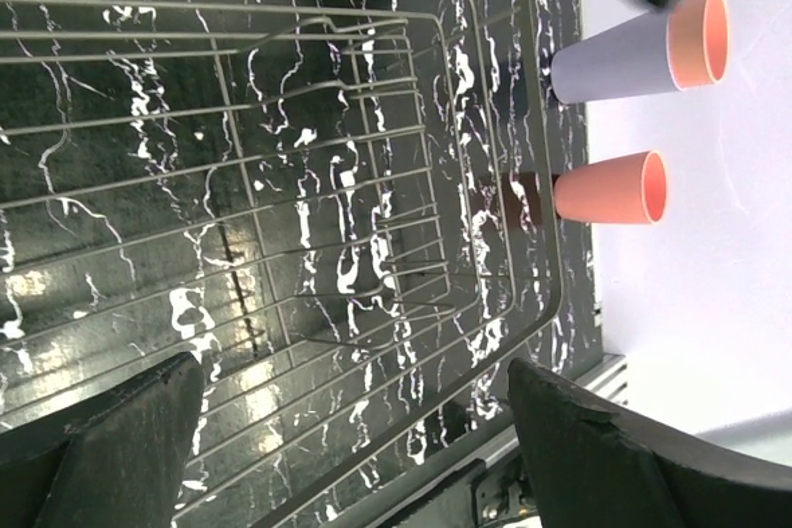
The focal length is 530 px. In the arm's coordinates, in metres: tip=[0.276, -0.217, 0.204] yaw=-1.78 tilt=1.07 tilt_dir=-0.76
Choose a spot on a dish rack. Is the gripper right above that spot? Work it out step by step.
Dish rack: at (265, 219)
Spot straight below the gripper: (120, 323)
Offset right in the image ≈ 0.093 m
Offset up in the image ≈ 0.066 m
Image right, in the arm's axes = (cos(yaw), sin(yaw)) = (cos(-1.78), sin(-1.78)) = (-0.208, -0.978)
Image up, in the arm's axes = (-sin(yaw), cos(yaw)) = (0.978, -0.208)
Move = offset right × image right + offset up × image up = 0.093 × (-0.208, -0.978) + 0.066 × (0.978, -0.208) = (0.045, -0.105) m
Target = tip + move = (0.276, -0.217) + (0.045, -0.105) = (0.321, -0.322) m
Length of the move = √(0.045² + (-0.105)²) = 0.114 m
Lined up (within 0.02 m)? 0.114 ≥ 0.02, so no
